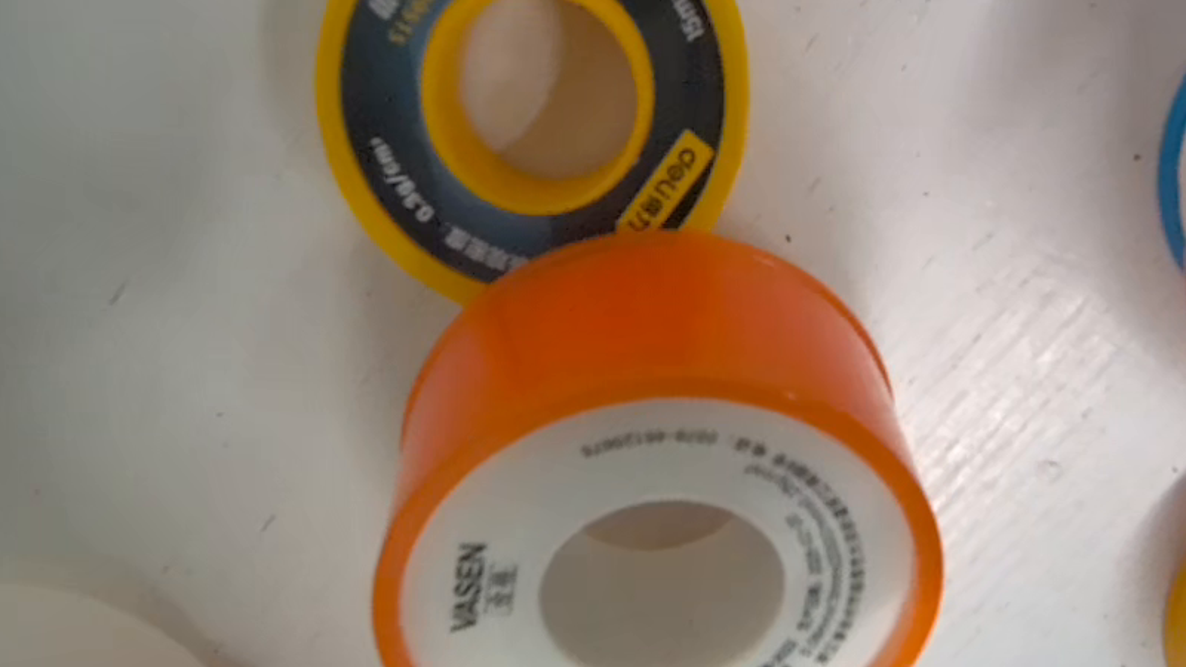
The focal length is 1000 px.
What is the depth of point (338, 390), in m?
0.151
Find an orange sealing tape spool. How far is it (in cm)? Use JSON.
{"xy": [626, 645], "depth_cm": 13.2}
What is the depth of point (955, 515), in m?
0.158
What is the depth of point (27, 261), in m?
0.146
